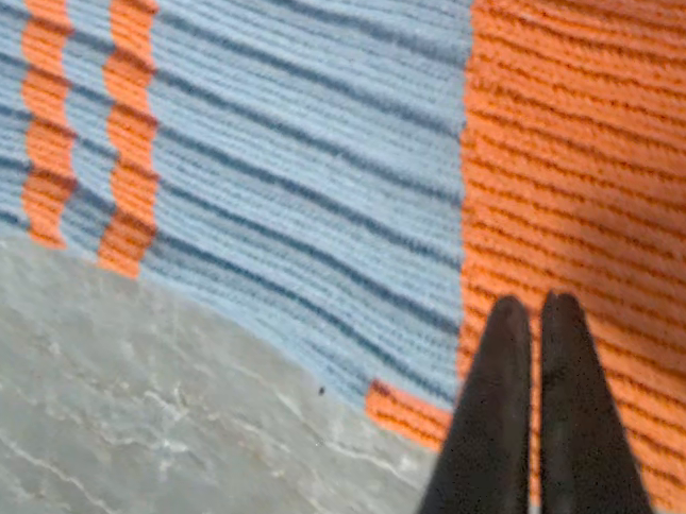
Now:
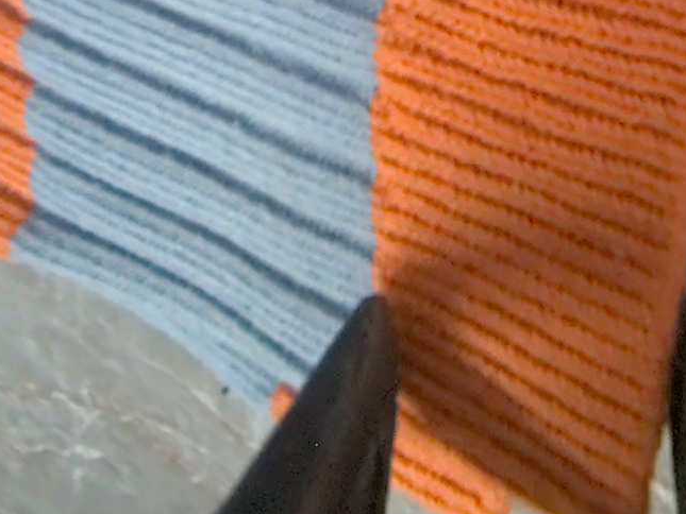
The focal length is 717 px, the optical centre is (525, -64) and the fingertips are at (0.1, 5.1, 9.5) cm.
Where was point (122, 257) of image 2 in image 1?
[237, 274]
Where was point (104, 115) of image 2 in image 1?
[221, 150]
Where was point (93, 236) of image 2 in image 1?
[209, 256]
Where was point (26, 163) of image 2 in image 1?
[149, 194]
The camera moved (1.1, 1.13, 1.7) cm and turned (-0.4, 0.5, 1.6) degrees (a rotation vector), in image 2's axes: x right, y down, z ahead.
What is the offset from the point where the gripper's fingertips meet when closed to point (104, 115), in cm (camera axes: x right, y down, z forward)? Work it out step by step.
In image 1: (221, 150)
Lens distortion: small
Corrected for the turn = (221, 150) rotated by (0.4, -0.5, -1.6) degrees = (220, 154)
Shift in x = 220 − 104 = 116 px
Pixels from centre = 220 − 525 = -305 px
Depth = (focal length × move right − pixels from centre × move ahead) / shift = (717 × 1.1 − (-305) × 1.7) / 116 = (788.7 − (-518.5)) / 116 = 1307.2 / 116 = 11.3 cm
Right of the camera ≈ -6.7 cm
Down from the camera ≈ 2.6 cm
Offset = (right, down, depth) − fingertips = (-6.7, 2.6, 11.3) − (0.1, 5.1, 9.5) = (-6.8, -2.5, 1.8) cm
Would closing now pinch that exact spot? no
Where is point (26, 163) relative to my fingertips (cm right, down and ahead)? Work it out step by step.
In image 1: (149, 194)
Lens distortion: small
Corrected for the turn = (149, 194) rotated by (0.4, -0.5, -1.6) degrees = (149, 200)
Shift in x = 149 − 26 = 123 px
Pixels from centre = 149 − 525 = -376 px
Depth = (focal length × move right − pixels from centre × move ahead) / shift = (717 × 1.1 − (-376) × 1.7) / 123 = (788.7 − (-639.2)) / 123 = 1427.9 / 123 = 11.6 cm
Right of the camera ≈ -8.1 cm
Down from the camera ≈ 3.4 cm
Offset = (right, down, depth) − fingertips = (-8.1, 3.4, 11.6) − (0.1, 5.1, 9.5) = (-8.2, -1.7, 2.1) cm
Would closing now pinch that exact spot? no
